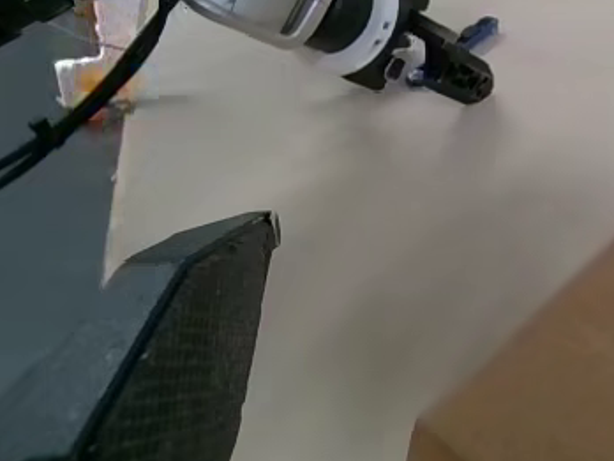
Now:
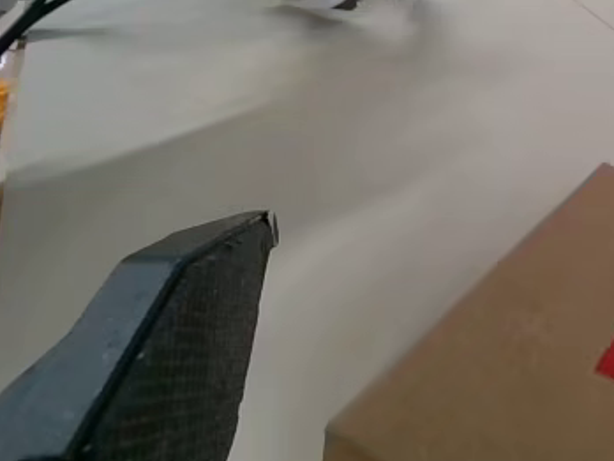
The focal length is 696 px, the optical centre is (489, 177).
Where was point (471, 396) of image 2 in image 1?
[542, 403]
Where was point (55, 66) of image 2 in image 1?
[167, 74]
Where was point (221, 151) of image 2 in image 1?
[313, 159]
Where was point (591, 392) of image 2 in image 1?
out of view
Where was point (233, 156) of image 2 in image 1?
[324, 164]
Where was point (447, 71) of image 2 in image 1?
[522, 87]
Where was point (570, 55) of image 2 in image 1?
out of view
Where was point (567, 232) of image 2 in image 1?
out of view
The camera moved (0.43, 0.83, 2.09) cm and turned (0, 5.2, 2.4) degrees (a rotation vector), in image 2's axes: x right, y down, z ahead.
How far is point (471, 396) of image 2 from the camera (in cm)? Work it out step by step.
Same point in image 1: (542, 403)
Lens distortion: small
Without the rotation = (542, 403) rotated by (0, -5.2, -2.4) degrees = (488, 401)
Disparity in x = 488 - 471 = 17 px
Pixels from centre = 488 - 489 = -1 px
Depth = (focal length * move right - pixels from centre * move ahead) / disparity = (696 * 0.43 - (-1) * 2.09) / 17 = (299.28 - (-2.09)) / 17 = 301.37 / 17 = 17.7 cm
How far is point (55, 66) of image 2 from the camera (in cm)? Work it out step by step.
Same point in image 1: (167, 74)
Lens distortion: too large to triangulate
Depth ≈ 38.4 cm
